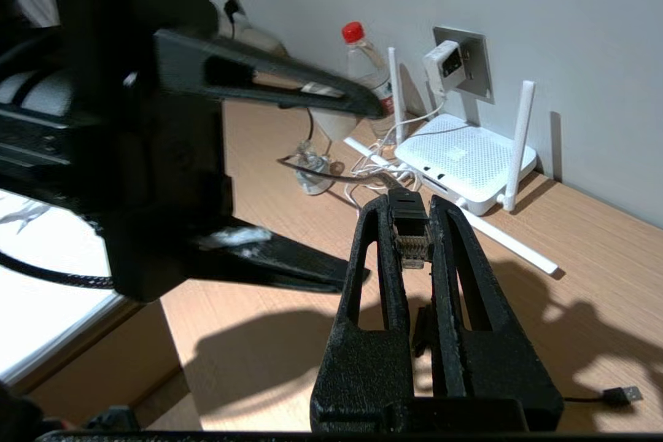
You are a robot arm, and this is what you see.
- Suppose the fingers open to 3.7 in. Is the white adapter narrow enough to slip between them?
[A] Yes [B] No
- [A]
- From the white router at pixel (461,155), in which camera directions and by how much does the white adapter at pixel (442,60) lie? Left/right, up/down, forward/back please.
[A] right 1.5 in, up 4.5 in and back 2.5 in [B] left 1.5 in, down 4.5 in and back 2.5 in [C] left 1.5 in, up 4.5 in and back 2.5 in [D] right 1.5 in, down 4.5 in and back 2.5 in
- [C]
